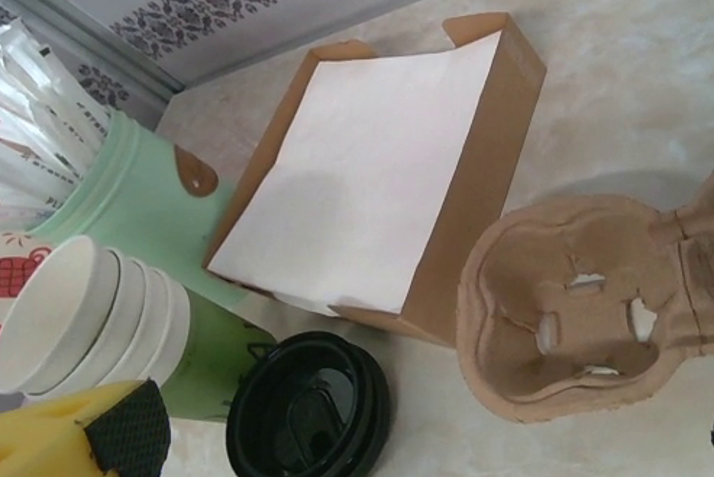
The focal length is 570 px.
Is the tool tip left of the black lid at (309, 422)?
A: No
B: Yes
A

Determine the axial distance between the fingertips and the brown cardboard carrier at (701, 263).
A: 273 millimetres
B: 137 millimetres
B

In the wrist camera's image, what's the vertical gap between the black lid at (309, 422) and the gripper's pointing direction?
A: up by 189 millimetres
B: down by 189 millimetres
B

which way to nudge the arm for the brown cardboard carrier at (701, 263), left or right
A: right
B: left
A

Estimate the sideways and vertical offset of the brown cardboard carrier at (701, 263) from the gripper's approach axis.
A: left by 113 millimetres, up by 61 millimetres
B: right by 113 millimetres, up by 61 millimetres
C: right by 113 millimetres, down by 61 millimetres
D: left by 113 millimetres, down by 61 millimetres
C

